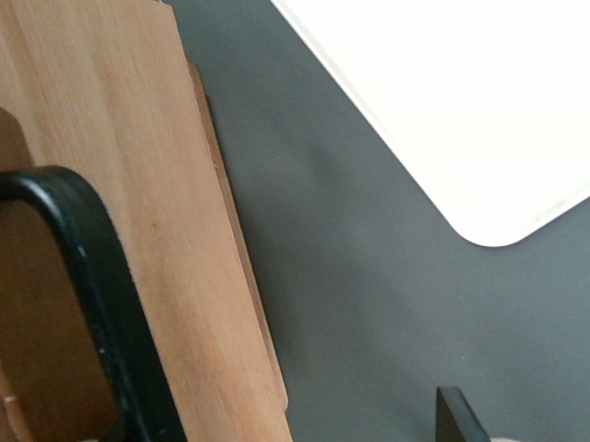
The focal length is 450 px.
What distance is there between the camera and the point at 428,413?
1.297ft

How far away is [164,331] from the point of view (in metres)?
0.173

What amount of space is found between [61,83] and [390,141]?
0.239 m

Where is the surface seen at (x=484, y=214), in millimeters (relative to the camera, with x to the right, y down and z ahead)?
(142, -5, 327)

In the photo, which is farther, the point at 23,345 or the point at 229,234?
the point at 229,234

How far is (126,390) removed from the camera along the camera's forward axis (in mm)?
106

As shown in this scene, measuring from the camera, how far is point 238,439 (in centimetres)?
19.8

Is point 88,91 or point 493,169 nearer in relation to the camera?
point 88,91

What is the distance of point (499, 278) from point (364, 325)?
125mm

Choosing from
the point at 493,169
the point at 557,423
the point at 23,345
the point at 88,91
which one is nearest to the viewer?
the point at 23,345

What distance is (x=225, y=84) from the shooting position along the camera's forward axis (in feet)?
1.301

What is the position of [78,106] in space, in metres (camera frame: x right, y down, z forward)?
(-0.076, -0.040, 0.165)

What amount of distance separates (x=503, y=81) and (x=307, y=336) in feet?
0.907

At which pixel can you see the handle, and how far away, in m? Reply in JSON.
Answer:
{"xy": [105, 311], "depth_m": 0.104}

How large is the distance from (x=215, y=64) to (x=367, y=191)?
0.561 ft

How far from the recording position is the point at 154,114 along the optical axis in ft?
0.665

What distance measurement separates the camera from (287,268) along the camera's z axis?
1.374ft

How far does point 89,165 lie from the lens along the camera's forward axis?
0.536 feet
